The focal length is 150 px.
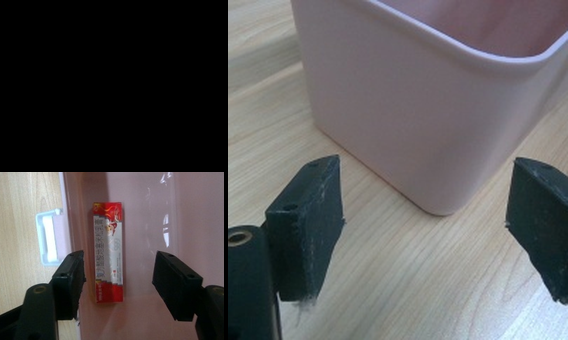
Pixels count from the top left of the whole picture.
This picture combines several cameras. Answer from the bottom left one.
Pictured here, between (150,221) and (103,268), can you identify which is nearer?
(103,268)

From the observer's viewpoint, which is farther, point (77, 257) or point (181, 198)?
point (181, 198)

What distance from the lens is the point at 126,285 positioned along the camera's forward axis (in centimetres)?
24.7

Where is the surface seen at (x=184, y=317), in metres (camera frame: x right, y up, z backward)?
(0.037, -0.031, -0.079)

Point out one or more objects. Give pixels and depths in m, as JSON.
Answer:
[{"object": "white latch", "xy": [47, 238], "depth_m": 0.127}]

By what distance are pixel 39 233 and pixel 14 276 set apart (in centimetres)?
14.4

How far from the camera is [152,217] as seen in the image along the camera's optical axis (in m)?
0.239

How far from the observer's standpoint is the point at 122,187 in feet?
0.758

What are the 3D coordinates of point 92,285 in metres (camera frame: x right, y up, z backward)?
(-0.029, -0.043, -0.226)

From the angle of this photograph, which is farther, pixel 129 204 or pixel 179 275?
pixel 129 204

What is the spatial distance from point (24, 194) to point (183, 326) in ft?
1.068

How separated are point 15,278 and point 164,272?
0.754 ft

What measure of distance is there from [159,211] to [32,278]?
0.224 m

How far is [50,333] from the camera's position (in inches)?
1.78

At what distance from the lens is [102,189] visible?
8.97 inches

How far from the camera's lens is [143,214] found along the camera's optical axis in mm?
237

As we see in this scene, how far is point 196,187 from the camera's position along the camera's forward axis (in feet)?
0.783

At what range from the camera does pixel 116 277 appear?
8.57 inches
